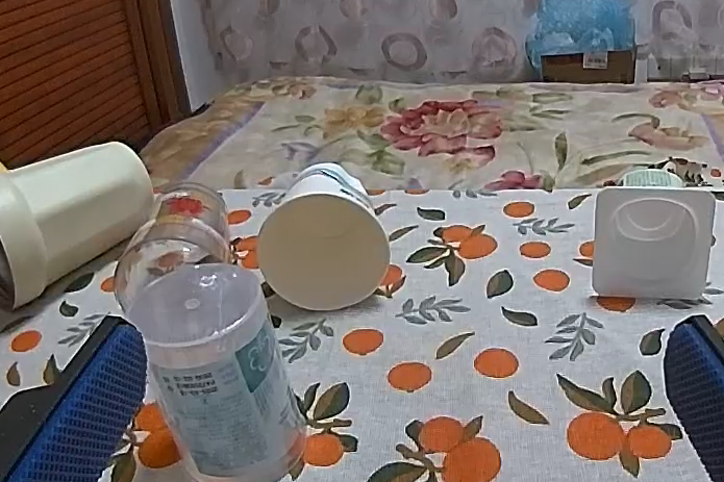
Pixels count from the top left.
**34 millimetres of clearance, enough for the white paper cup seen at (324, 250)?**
No.

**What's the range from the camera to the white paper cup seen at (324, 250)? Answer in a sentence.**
From the viewpoint of this photo, the white paper cup seen at (324, 250) is 337 millimetres away.

